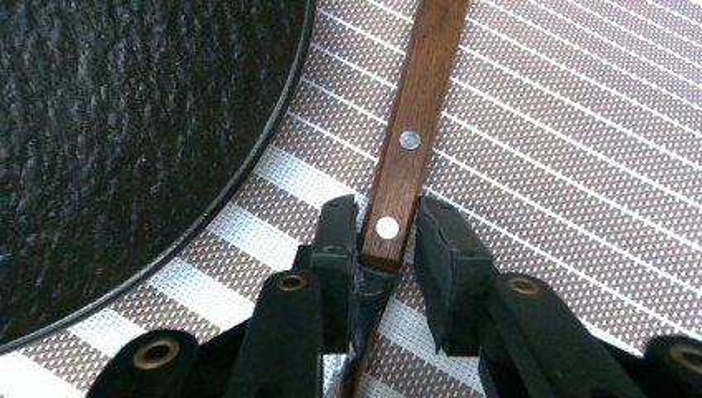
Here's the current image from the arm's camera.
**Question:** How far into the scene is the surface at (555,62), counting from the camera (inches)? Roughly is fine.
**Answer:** 5 in

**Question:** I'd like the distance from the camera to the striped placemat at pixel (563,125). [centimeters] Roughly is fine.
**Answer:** 12 cm

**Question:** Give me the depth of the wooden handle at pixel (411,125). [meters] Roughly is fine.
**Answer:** 0.09 m

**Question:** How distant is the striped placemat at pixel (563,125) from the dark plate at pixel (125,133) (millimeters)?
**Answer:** 142 mm

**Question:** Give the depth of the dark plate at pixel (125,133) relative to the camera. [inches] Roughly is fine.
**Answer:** 4 in

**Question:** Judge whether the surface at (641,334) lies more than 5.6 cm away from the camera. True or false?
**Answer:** true

